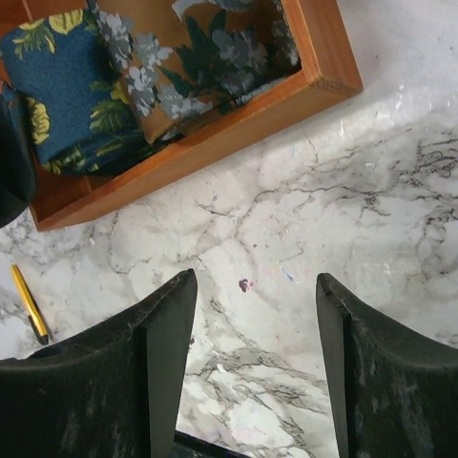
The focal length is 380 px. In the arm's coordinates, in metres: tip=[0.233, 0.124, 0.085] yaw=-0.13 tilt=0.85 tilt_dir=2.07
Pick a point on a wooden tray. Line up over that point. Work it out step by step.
Wooden tray: pixel (316, 40)
Going straight down, the gripper lands at: (332, 242)
Error right in the image ≈ 0.012 m (measured parallel to the ground, though from here the point appears left of the landing spot)
Error up in the image ≈ 0.092 m
Image right, in the arm's axes = (cos(yaw), sin(yaw)) = (cos(-0.13), sin(-0.13)) = (0.992, -0.130)
Image up, in the arm's axes = (-sin(yaw), cos(yaw)) = (0.130, 0.992)
Move = error right × image right + error up × image up = 0.012 × (0.992, -0.130) + 0.092 × (0.130, 0.992) = (0.024, 0.090) m
Goal = tip + move = (0.233, 0.124) + (0.024, 0.090) = (0.257, 0.214) m
Length of the move = √(0.024² + 0.090²) = 0.093 m
Lined up before moving (within 0.02 m)? 0.093 ≥ 0.02, so no
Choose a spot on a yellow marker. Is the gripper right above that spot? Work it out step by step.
Yellow marker: pixel (35, 320)
Going straight down, the gripper lands at: (332, 242)
Error right in the image ≈ -0.358 m
Error up in the image ≈ -0.133 m
Image right, in the arm's axes = (cos(yaw), sin(yaw)) = (cos(-0.13), sin(-0.13)) = (0.992, -0.130)
Image up, in the arm's axes = (-sin(yaw), cos(yaw)) = (0.130, 0.992)
Move = error right × image right + error up × image up = -0.358 × (0.992, -0.130) + (-0.133) × (0.130, 0.992) = (-0.372, -0.085) m
Goal = tip + move = (0.233, 0.124) + (-0.372, -0.085) = (-0.139, 0.039) m
Length of the move = √((-0.372)² + (-0.085)²) = 0.382 m
Lined up (within 0.02 m)? 0.382 ≥ 0.02, so no
